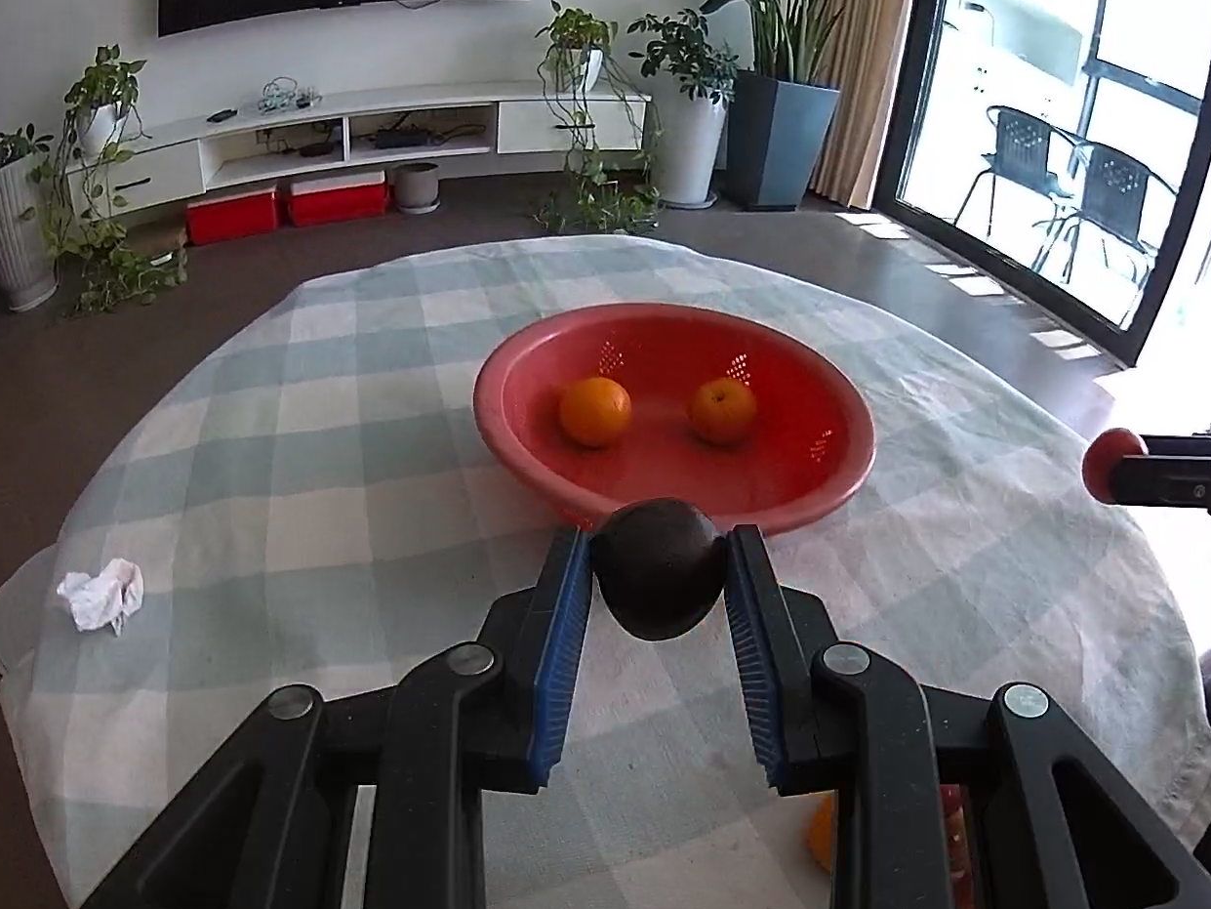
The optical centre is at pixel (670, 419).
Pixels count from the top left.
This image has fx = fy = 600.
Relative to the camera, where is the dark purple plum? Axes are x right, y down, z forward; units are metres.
(0.001, 0.036, 0.111)

